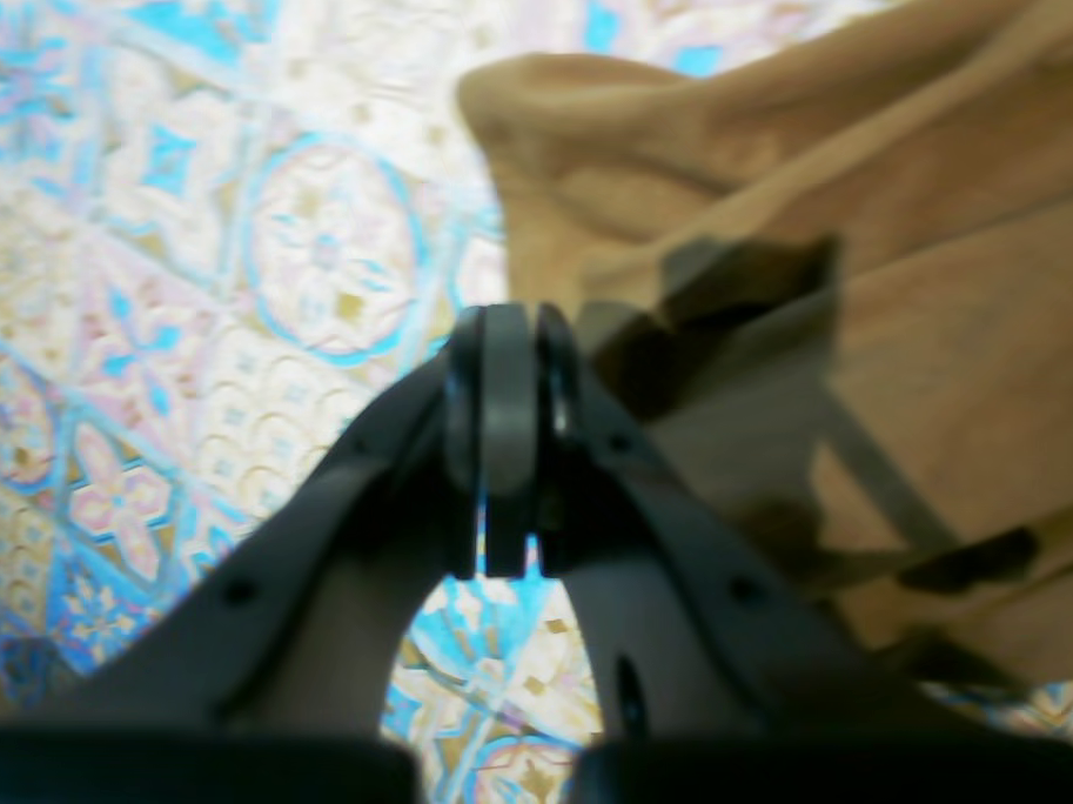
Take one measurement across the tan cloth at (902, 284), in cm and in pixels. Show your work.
Real size: about 17.4 cm
Endpoints: (854, 26), (976, 679)
Size in pixels = sqrt((976 - 854)^2 + (679 - 26)^2) = 664 px
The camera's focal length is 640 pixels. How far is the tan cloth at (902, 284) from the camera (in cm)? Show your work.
Distance from the camera = focal length * real size / size in pixels = 640 * 17.4 / 664 = 16.8 cm
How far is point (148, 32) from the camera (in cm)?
25.9
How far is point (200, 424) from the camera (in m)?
0.301
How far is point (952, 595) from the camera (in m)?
0.170
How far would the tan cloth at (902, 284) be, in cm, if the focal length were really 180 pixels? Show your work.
Distance from the camera = focal length * real size / size in pixels = 180 * 17.4 / 664 = 4.7 cm
